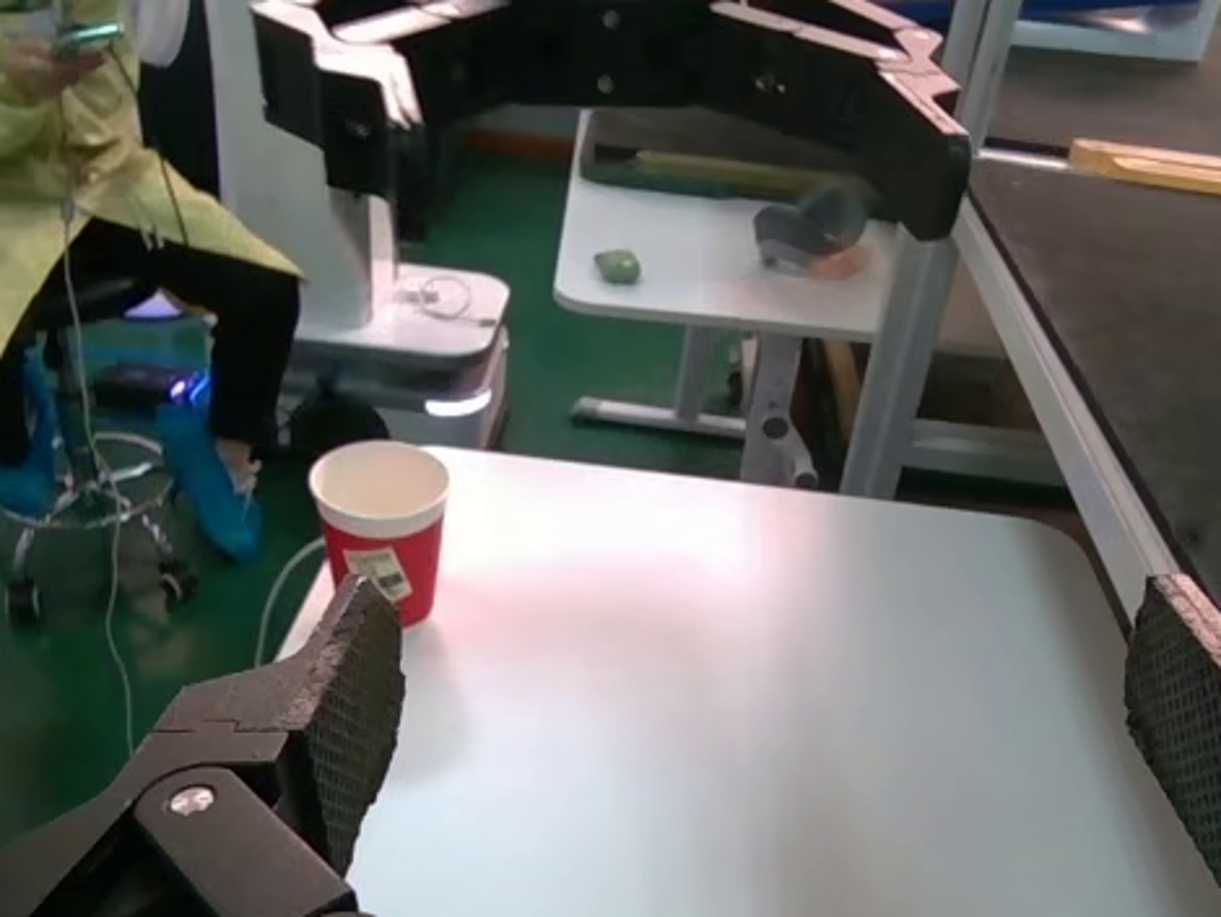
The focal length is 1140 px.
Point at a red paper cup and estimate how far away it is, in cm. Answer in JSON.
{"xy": [375, 515], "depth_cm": 72.4}
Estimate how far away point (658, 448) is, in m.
2.710
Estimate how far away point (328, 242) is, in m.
2.335
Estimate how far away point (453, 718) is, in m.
0.720
